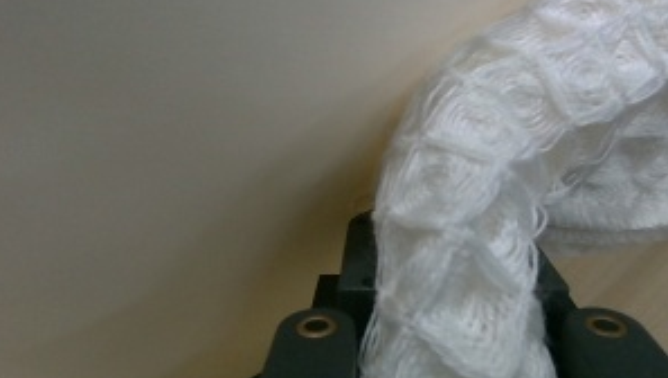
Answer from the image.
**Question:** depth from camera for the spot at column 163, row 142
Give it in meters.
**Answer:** 0.080 metres

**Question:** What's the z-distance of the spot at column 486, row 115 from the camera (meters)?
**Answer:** 0.076 metres

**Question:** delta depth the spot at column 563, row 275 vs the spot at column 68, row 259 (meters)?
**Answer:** 0.096 metres

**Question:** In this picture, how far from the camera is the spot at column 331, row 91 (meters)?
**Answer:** 0.087 metres

